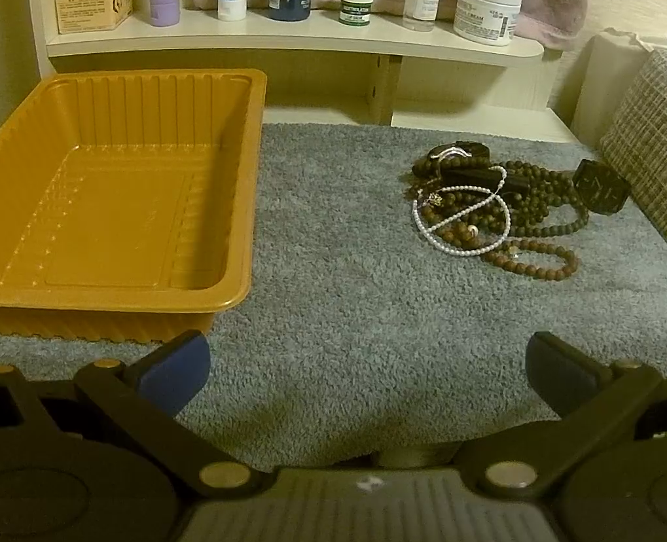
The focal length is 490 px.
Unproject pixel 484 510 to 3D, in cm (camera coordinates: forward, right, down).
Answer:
(5.3, 1.8, 3.0)

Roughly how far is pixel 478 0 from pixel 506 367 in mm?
340

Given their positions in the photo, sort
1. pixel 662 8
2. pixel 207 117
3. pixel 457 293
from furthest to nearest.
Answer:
pixel 662 8 > pixel 207 117 > pixel 457 293

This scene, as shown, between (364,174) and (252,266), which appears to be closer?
(252,266)

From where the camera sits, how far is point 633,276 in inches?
13.63

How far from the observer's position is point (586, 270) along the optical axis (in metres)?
0.347

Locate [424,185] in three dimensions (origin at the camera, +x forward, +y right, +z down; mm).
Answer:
(398, 76, -71)

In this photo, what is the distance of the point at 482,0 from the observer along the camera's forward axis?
1.305 feet

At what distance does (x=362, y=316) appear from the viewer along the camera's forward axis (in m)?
0.305

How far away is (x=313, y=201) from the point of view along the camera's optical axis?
1.250ft

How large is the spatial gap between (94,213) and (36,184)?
6.4 cm

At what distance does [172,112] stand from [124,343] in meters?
0.227

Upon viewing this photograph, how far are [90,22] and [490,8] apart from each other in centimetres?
38.8

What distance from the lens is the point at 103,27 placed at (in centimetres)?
38.7

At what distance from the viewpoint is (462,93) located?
0.543 metres

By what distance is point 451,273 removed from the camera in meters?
0.337

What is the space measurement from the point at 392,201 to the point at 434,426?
0.195 m

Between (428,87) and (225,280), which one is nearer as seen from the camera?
(225,280)

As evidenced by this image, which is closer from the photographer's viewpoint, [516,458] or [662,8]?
[516,458]

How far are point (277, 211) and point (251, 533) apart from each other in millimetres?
330

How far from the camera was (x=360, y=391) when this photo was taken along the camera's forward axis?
0.883ft

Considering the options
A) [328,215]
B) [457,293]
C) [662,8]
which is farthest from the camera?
[662,8]

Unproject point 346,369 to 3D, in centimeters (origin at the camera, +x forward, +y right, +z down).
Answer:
(27.8, 0.7, 5.7)
